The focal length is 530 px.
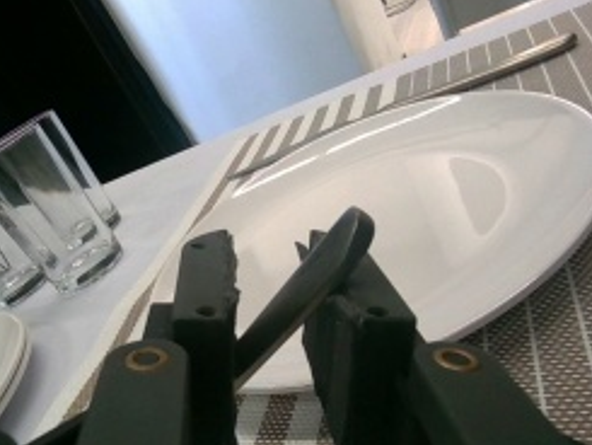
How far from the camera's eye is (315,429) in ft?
0.541

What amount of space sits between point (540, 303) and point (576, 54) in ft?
0.644

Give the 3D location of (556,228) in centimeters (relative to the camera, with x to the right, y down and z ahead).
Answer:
(7.8, 0.2, 17.0)

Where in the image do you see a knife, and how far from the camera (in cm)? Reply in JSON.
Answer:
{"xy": [489, 71], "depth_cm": 33.5}

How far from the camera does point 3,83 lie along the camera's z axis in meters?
1.467

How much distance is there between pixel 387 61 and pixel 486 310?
2189 mm

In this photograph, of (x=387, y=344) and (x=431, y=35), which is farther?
(x=431, y=35)

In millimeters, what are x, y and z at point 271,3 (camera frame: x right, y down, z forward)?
(-85, -720, 1766)

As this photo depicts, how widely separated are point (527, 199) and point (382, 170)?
9.1 cm

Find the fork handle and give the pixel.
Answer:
[305, 286]

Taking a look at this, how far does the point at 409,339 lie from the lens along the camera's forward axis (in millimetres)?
77

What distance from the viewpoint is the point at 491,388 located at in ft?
0.222

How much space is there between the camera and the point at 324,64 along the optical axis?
1847 millimetres

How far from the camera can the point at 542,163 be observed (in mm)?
221

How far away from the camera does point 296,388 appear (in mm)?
159

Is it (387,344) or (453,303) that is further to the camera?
(453,303)

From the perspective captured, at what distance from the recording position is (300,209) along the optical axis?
0.296m

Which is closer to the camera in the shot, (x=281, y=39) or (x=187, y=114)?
(x=281, y=39)

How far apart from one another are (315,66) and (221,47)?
0.346 m
